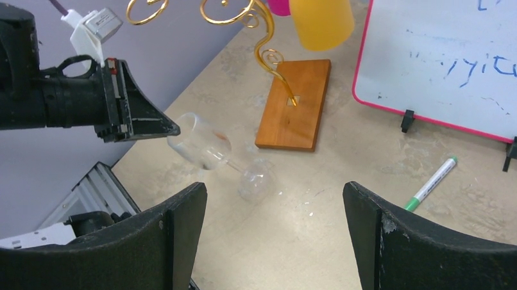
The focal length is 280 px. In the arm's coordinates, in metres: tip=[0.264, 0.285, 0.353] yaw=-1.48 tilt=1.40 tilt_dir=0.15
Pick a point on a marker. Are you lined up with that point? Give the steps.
Marker: at (435, 178)
Where the gripper would land if lowered vertically: (349, 265)
Error right in the image ~ 0.149 m
Error up in the image ~ 0.119 m
Image right, in the arm's axes = (cos(yaw), sin(yaw)) = (cos(-1.48), sin(-1.48)) = (0.091, -0.996)
Image up, in the arm's axes = (-sin(yaw), cos(yaw)) = (0.996, 0.091)
Move = error right * image right + error up * image up = 0.149 * (0.091, -0.996) + 0.119 * (0.996, 0.091) = (0.132, -0.138) m
Target = tip + move = (0.264, 0.285) + (0.132, -0.138) = (0.396, 0.147) m
Length of the move = sqrt(0.132**2 + (-0.138)**2) = 0.191 m
Lined up (within 0.02 m)? 0.191 >= 0.02, so no
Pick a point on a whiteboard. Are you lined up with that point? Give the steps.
Whiteboard: at (450, 65)
Where the gripper would land if lowered vertically: (349, 265)
Error right in the image ~ 0.193 m
Error up in the image ~ 0.258 m
Image right, in the arm's axes = (cos(yaw), sin(yaw)) = (cos(-1.48), sin(-1.48)) = (0.091, -0.996)
Image up, in the arm's axes = (-sin(yaw), cos(yaw)) = (0.996, 0.091)
Move = error right * image right + error up * image up = 0.193 * (0.091, -0.996) + 0.258 * (0.996, 0.091) = (0.275, -0.169) m
Target = tip + move = (0.264, 0.285) + (0.275, -0.169) = (0.539, 0.116) m
Length of the move = sqrt(0.275**2 + (-0.169)**2) = 0.323 m
Lined up (within 0.02 m)? 0.323 >= 0.02, so no
